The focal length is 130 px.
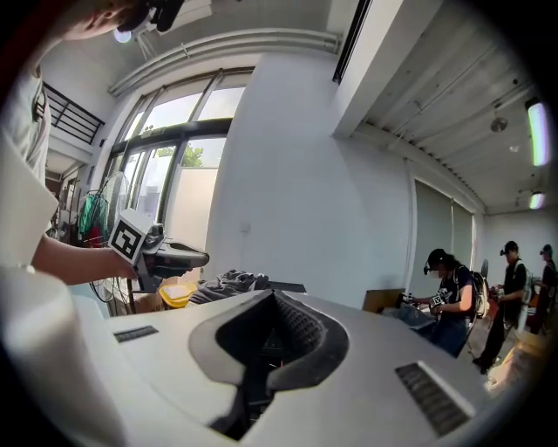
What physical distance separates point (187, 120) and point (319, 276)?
283.2 centimetres

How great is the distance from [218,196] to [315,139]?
3.830 feet

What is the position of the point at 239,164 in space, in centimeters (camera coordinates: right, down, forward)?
(-37.4, -60.4, 121.5)

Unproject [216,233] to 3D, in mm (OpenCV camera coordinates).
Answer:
(-571, 78, 1182)

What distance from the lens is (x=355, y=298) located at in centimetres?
115.0

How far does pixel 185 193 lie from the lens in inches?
60.48

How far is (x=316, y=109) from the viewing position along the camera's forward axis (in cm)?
125.2

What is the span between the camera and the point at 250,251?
3.856 feet

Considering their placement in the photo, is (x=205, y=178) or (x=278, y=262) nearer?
(x=278, y=262)

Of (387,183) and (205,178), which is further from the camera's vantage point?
(205,178)

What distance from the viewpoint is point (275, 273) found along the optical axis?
1.17m

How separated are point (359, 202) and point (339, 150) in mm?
599

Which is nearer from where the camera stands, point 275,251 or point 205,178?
point 275,251

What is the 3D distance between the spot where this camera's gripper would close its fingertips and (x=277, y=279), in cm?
114.7

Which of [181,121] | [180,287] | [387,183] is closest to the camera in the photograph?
[180,287]

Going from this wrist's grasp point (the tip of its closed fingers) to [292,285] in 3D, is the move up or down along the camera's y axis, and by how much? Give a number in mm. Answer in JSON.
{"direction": "down", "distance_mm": 373}

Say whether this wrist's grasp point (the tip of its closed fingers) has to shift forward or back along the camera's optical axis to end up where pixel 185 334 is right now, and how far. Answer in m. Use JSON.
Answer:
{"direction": "back", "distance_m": 0.062}

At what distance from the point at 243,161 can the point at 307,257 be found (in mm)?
1123

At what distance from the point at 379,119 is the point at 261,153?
55.34 inches

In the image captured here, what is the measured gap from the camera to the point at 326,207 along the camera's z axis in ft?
3.92

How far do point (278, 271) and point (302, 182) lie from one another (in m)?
0.86

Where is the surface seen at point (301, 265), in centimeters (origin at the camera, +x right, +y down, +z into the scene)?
(22.3, 37.3, 116.8)

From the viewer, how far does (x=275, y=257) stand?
3.847ft

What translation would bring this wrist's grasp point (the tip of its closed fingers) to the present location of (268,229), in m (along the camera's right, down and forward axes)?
(-0.073, -0.018, 1.078)

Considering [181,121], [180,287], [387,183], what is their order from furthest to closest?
[181,121]
[387,183]
[180,287]

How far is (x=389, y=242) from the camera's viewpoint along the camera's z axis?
117.6 centimetres

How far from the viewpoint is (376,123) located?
1.09 meters
